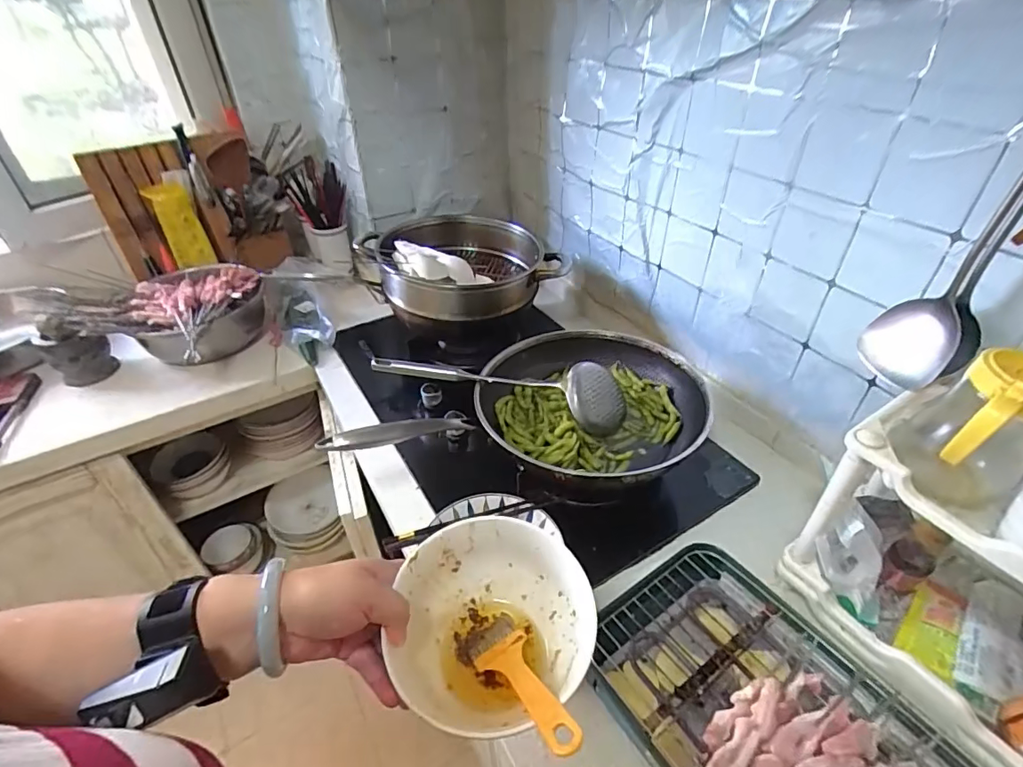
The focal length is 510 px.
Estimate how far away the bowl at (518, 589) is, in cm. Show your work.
Edge pixels: (490, 515), (490, 738)
Actual size parallel to the image plane ≈ 17.6 cm
Size in pixels = 738 - 515 = 223 px
Distance from the camera = focal length × actual size / size in pixels = 510 × 17.6 / 223 = 40.3 cm
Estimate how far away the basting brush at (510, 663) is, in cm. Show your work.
Edge pixels: (469, 631), (579, 747)
Actual size parallel to the image plane ≈ 11.3 cm
Size in pixels = √((579 - 469)² + (747 - 631)²) = 160 px
Distance from the camera = focal length × actual size / size in pixels = 510 × 11.3 / 160 = 36.0 cm
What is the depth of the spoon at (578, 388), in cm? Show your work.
Edge pixels: (371, 357), (617, 429)
Actual size parallel to the image plane ≈ 39.8 cm
Size in pixels = √((617 - 371)² + (429 - 357)²) = 256 px
Distance from the camera = focal length × actual size / size in pixels = 510 × 39.8 / 256 = 79.3 cm
